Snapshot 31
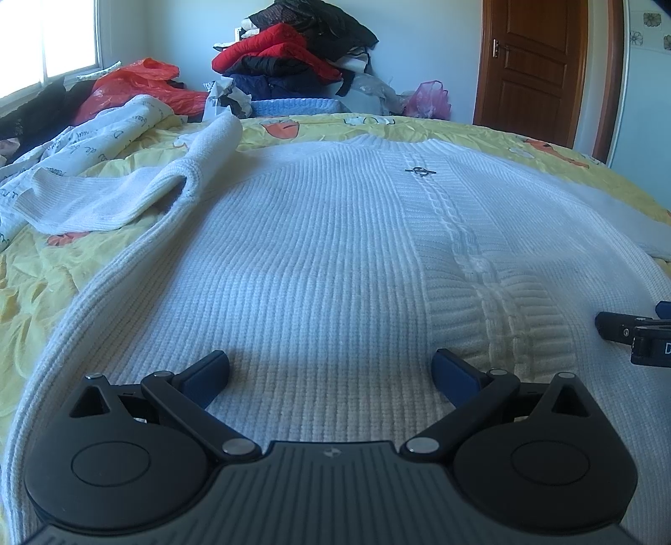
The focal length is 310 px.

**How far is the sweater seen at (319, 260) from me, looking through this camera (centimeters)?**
about 20 centimetres

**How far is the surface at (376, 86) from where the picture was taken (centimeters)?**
about 158 centimetres

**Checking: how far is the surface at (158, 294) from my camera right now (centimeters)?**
about 17 centimetres

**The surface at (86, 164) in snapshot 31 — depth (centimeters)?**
about 35 centimetres

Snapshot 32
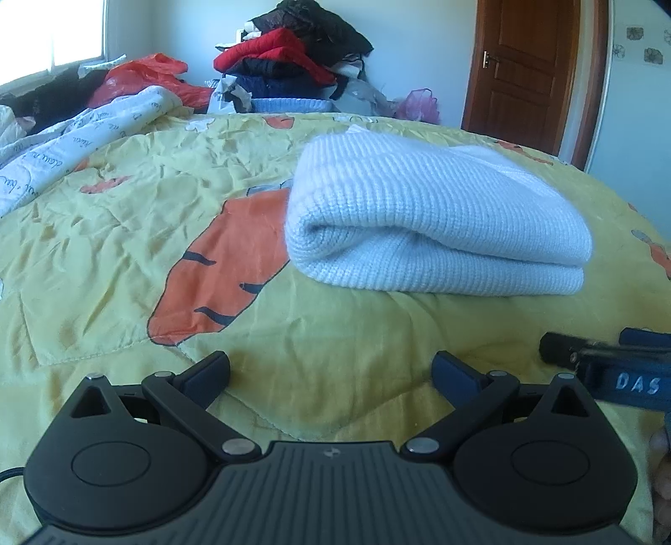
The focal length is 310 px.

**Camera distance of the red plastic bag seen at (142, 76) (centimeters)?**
about 71 centimetres

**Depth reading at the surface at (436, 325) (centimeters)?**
about 17 centimetres

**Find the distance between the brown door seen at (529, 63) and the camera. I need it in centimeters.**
about 159 centimetres

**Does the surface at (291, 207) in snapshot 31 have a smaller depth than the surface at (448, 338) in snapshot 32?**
no

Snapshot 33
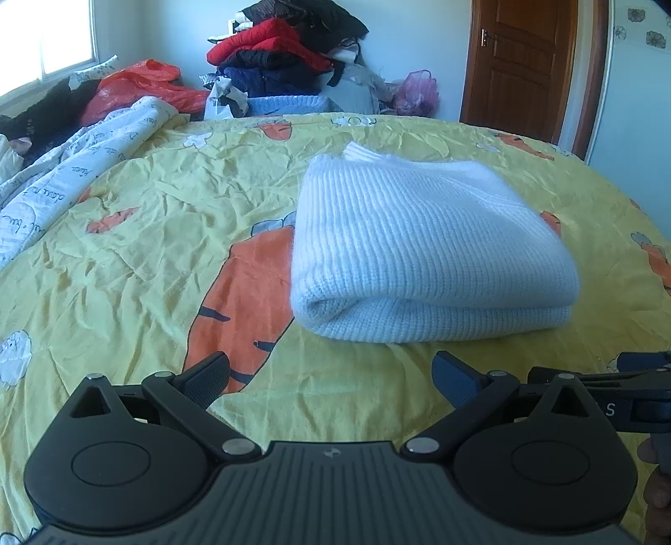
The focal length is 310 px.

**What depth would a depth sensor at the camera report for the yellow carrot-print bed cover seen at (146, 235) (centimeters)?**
about 30 centimetres

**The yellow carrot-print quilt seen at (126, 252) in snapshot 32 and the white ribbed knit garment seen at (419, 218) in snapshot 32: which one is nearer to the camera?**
the white ribbed knit garment

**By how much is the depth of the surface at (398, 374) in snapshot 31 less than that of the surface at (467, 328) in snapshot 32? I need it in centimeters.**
4 centimetres

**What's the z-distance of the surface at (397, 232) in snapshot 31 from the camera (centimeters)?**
about 23 centimetres

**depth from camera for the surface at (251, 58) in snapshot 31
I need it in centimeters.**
about 130 centimetres

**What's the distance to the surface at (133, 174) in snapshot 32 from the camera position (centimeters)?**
about 35 centimetres

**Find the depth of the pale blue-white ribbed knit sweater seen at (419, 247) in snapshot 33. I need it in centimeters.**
about 19 centimetres

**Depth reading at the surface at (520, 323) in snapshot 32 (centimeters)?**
about 18 centimetres

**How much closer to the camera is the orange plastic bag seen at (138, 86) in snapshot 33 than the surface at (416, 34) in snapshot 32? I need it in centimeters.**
101 centimetres

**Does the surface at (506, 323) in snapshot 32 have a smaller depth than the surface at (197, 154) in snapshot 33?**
yes

